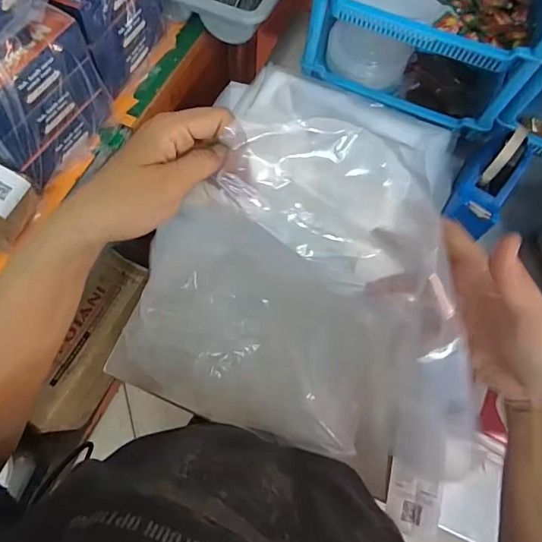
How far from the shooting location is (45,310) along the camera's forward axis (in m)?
0.286

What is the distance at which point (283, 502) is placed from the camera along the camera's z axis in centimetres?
32.0

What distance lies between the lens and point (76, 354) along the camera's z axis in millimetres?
1055

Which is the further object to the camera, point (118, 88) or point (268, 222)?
point (118, 88)

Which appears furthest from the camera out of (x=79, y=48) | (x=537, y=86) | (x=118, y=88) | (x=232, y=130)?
(x=118, y=88)

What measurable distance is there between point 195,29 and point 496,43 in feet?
1.571

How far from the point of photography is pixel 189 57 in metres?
0.717

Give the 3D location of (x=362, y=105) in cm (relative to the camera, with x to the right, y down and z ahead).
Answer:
(13.6, -25.6, 64.0)

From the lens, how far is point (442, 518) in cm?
52.4

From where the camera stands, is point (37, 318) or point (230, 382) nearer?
point (37, 318)

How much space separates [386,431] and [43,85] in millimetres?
578

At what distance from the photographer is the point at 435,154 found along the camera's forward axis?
645mm

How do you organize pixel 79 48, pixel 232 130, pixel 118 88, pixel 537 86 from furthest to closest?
pixel 118 88, pixel 537 86, pixel 79 48, pixel 232 130

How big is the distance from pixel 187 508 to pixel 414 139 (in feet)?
1.840

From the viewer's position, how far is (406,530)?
1.730ft

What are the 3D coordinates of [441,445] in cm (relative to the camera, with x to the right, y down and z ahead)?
(18.4, 18.3, 53.1)

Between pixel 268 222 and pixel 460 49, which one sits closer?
pixel 268 222

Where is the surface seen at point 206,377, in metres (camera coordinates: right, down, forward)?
(-0.079, 0.120, 0.548)

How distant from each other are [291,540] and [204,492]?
57 mm

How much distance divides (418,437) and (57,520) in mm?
406

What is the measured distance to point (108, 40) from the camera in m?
0.576

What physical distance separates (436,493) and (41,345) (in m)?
0.441

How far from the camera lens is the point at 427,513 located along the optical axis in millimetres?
526
